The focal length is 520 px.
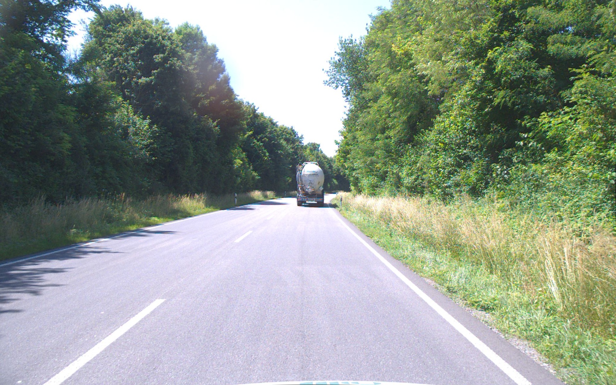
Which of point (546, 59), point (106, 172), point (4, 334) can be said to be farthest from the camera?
point (106, 172)

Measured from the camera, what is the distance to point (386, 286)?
8434 millimetres

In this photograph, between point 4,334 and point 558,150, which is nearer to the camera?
point 4,334

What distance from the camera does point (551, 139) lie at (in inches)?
604

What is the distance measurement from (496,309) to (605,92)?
640cm

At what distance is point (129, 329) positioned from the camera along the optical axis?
222 inches

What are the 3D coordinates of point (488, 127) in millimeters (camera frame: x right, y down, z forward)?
(6389, -2162, 18906)

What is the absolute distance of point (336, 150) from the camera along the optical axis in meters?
66.0

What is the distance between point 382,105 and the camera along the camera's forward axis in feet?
108

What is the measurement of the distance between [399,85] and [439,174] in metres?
7.39

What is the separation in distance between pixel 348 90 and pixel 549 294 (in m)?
40.8

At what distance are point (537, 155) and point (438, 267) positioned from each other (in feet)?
22.2

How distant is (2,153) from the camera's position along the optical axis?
19773mm

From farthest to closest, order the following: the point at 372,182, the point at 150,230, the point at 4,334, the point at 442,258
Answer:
the point at 372,182 > the point at 150,230 > the point at 442,258 > the point at 4,334

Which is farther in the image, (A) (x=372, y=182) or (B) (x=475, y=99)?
(A) (x=372, y=182)

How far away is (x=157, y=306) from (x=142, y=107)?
35.8 meters

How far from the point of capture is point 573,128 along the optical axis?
13712 mm

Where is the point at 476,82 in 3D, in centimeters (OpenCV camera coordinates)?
(609, -381, 1934)

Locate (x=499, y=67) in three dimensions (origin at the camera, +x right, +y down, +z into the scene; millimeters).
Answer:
(5597, -3492, 15598)

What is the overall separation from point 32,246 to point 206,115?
40.9 metres

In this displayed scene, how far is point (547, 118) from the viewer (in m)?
14.3

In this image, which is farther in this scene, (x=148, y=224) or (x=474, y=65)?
(x=148, y=224)

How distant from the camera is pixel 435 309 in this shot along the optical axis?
6805 millimetres
